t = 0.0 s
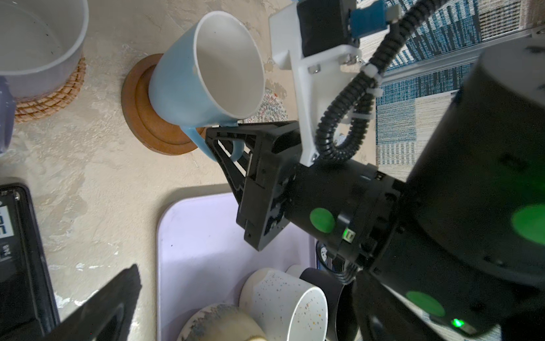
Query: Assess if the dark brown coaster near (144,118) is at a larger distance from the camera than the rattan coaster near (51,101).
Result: yes
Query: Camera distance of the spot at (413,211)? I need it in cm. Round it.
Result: 11 cm
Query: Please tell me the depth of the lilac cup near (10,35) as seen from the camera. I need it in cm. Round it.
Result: 15 cm
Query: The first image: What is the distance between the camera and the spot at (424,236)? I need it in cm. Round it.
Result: 12 cm
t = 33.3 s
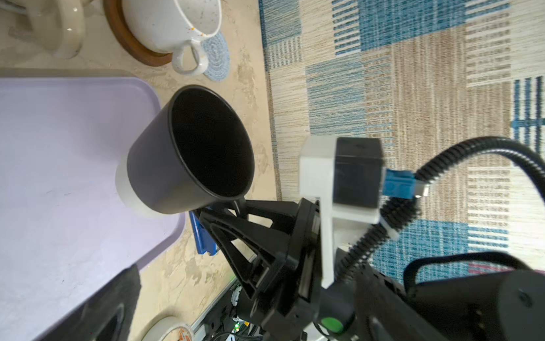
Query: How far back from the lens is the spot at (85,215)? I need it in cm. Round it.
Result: 22 cm
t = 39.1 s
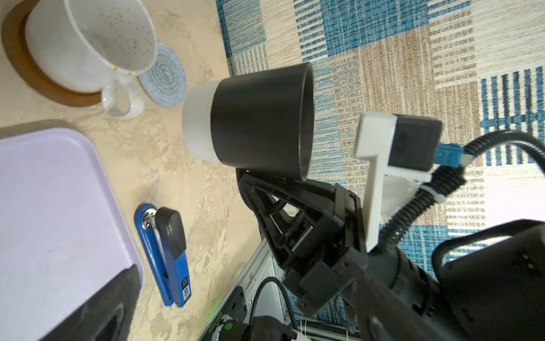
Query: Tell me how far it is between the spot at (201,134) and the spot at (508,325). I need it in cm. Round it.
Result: 22 cm
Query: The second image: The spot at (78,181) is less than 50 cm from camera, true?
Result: yes
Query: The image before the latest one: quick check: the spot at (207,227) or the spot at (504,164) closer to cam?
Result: the spot at (207,227)
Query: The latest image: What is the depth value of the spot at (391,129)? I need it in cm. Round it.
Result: 15 cm
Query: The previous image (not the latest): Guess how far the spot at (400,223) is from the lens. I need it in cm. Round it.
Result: 14 cm
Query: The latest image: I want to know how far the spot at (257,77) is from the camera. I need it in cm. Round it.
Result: 17 cm
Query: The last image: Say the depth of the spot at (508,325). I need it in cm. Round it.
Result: 14 cm
